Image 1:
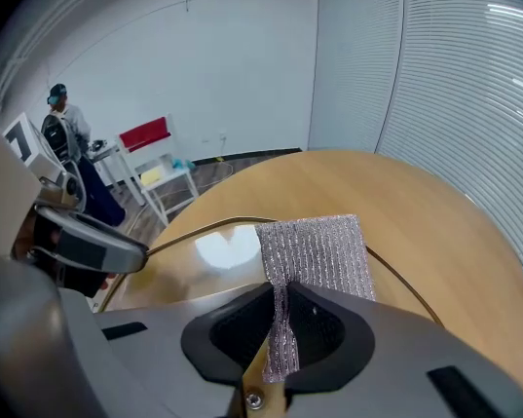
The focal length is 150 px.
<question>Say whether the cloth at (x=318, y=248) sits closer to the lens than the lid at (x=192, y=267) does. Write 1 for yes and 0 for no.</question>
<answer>1</answer>
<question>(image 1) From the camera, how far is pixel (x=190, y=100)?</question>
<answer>149.3 cm</answer>
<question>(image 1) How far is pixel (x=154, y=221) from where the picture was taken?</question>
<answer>131.7 cm</answer>
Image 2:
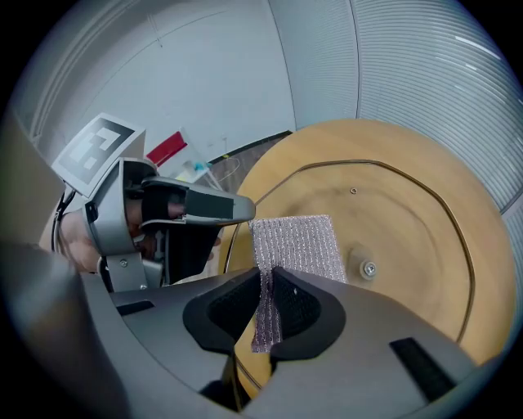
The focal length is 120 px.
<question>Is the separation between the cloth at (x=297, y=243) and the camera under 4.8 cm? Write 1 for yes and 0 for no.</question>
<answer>0</answer>
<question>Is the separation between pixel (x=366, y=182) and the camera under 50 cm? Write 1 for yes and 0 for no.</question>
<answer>1</answer>
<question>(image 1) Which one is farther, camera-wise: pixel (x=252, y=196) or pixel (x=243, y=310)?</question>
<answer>pixel (x=252, y=196)</answer>
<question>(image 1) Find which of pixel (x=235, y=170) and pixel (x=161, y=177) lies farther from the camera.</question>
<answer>pixel (x=235, y=170)</answer>
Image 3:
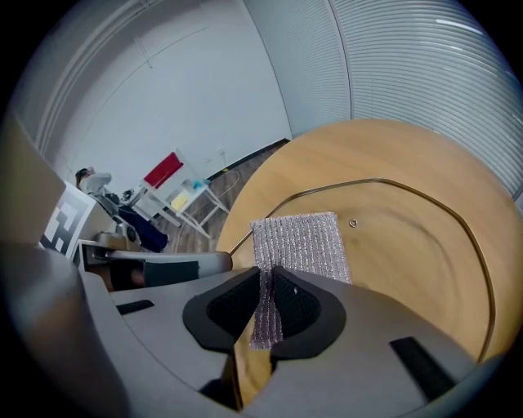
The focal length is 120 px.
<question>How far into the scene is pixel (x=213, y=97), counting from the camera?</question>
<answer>122.4 cm</answer>
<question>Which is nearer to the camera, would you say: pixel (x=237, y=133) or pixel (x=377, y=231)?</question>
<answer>pixel (x=377, y=231)</answer>
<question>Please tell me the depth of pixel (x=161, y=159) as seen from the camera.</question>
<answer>151.6 cm</answer>
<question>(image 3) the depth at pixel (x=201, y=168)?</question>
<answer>186.2 cm</answer>
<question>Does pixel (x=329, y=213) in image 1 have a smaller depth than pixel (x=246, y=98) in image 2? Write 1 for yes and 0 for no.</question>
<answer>1</answer>
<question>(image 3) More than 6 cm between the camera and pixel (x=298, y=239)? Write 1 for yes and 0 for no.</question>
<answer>1</answer>
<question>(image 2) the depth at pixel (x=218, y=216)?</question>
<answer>10.0 cm</answer>
